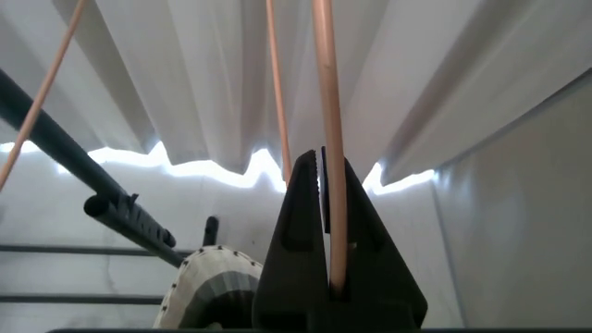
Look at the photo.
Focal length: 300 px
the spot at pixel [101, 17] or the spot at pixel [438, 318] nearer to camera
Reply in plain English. Looking at the spot at pixel [101, 17] and the spot at pixel [438, 318], the camera sits closer to the spot at pixel [101, 17].
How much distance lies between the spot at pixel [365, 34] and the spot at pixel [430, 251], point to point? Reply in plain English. A straight line from the spot at pixel [365, 34] to the spot at pixel [430, 251] would be 85.8 cm long.
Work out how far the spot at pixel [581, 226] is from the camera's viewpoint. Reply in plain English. The distance between the lens and the spot at pixel [581, 226] is 72.8 cm.
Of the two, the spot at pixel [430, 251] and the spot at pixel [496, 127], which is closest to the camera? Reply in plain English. Comparing the spot at pixel [430, 251] and the spot at pixel [496, 127], the smaller distance from the camera belongs to the spot at pixel [496, 127].
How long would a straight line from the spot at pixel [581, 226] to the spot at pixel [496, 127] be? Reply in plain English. The straight-line distance between the spot at pixel [581, 226] and the spot at pixel [496, 127] is 34.0 cm.
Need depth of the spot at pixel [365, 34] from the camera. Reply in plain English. In camera coordinates, the spot at pixel [365, 34] has a depth of 61.6 cm.
